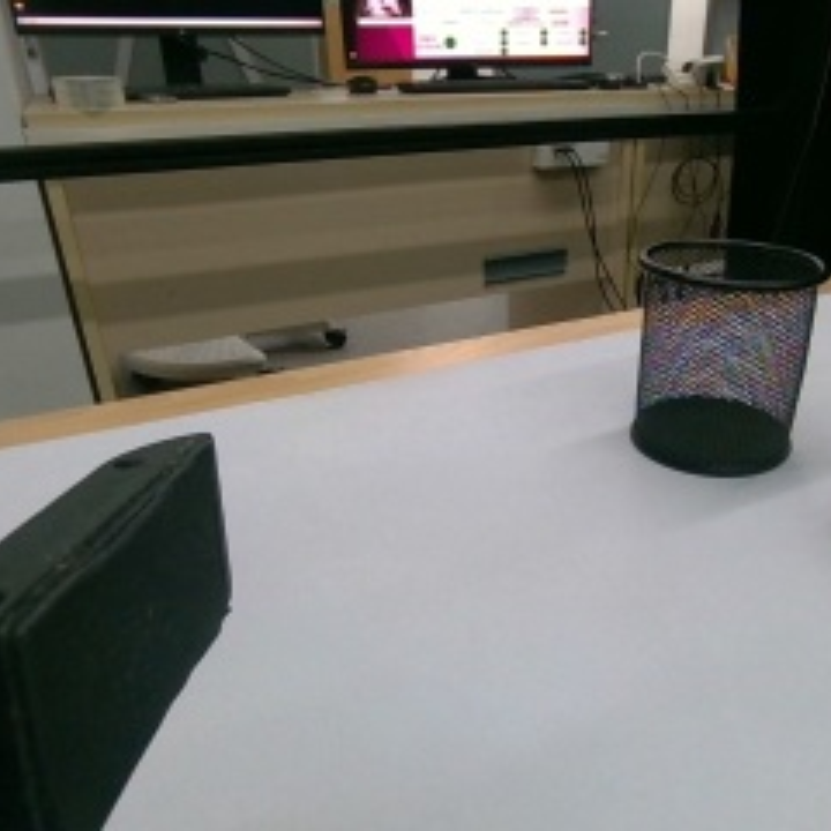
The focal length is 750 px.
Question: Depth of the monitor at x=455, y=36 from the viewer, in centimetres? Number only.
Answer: 173

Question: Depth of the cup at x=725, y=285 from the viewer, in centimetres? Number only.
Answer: 33

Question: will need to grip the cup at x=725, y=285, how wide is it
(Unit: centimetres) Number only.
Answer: 8

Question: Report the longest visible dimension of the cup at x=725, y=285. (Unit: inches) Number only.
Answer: 5

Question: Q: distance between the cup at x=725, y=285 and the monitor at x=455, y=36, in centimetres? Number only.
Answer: 163

